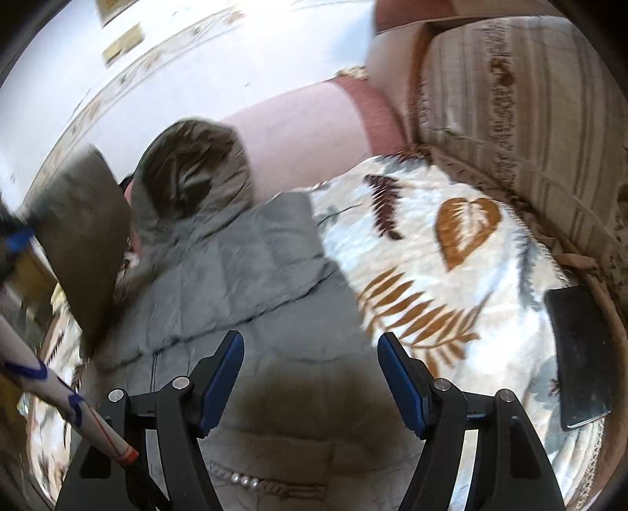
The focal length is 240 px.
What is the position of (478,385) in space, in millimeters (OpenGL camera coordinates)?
(146, -99, -155)

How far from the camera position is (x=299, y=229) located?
0.310 meters

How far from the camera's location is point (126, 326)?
29.3 cm

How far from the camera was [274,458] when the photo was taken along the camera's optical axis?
0.151m

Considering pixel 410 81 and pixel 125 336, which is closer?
pixel 125 336

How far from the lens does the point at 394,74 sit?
16.86 inches

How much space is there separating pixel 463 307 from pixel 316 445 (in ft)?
0.646

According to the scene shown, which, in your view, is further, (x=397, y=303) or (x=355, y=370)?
(x=397, y=303)

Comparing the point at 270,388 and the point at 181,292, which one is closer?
the point at 270,388

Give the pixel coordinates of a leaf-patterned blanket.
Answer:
(451, 244)

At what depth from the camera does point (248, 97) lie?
23.81 inches

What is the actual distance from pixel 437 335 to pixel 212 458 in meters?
0.247

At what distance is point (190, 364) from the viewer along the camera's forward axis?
9.58 inches

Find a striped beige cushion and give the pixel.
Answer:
(530, 118)

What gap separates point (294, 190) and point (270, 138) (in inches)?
5.19

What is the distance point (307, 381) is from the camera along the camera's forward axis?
0.629ft

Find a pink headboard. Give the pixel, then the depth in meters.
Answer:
[298, 130], 0.467 meters

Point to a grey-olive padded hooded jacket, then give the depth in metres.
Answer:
(255, 275), 0.280 metres

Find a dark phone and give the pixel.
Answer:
[577,354]

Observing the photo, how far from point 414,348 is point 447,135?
423 mm

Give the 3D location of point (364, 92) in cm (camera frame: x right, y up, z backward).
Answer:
(13.4, 44.2, -46.5)

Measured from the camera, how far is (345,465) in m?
0.133
